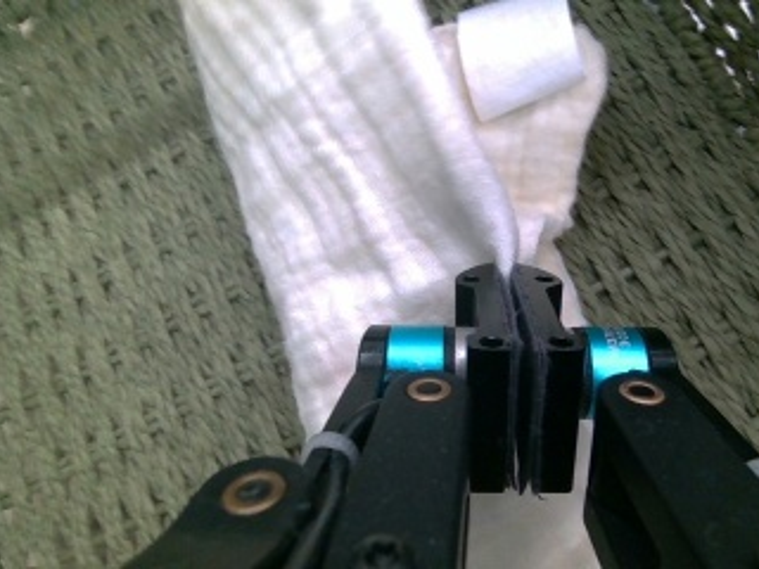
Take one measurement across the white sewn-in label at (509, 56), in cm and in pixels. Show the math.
True span: about 3.0 cm
Endpoints: (462, 68), (575, 40)
Span in pixels = sqrt((575 - 462)^2 + (68 - 40)^2) = 116 px
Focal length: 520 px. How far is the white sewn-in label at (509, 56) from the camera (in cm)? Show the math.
Depth = focal length * true span / span in pixels = 520 * 3.0 / 116 = 13.4 cm
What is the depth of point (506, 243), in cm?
10.7
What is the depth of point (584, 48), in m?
0.139
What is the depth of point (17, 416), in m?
0.155
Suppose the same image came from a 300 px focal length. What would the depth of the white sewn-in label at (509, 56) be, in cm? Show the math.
Depth = focal length * true span / span in pixels = 300 * 3.0 / 116 = 7.8 cm
